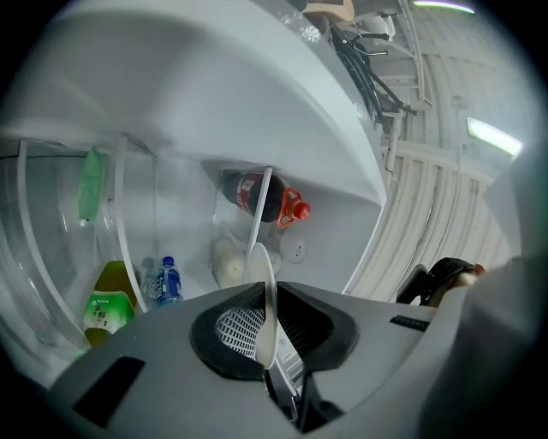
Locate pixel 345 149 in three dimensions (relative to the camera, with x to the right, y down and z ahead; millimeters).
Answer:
(48, -47, 74)

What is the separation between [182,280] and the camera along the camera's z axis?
14.83 inches

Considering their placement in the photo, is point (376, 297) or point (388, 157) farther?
point (376, 297)

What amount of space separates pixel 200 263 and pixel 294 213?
0.46 meters

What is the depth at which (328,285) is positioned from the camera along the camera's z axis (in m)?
0.33

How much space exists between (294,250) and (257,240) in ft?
0.60

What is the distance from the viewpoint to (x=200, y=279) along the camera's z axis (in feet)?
1.35

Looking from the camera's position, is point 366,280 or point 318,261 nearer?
point 318,261

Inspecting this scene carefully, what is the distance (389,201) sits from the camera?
1.19 m

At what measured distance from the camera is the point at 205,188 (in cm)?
39.5

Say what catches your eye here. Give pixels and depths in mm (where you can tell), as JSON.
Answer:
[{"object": "green bottle", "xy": [106, 304]}, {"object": "fridge", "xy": [335, 231], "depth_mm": 325}, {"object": "water bottle", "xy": [169, 280]}, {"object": "cola bottle", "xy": [243, 190], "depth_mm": 274}, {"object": "shelf", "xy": [262, 211]}]

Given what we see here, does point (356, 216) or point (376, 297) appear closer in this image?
point (356, 216)

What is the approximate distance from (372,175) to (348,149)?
7.0 centimetres

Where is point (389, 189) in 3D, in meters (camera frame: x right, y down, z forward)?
(1.312, -0.341, 1.158)

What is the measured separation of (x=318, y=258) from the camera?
0.36m

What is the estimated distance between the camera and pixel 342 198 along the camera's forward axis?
308 mm

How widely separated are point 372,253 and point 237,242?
160.8 centimetres

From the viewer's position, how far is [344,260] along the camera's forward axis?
0.30 meters
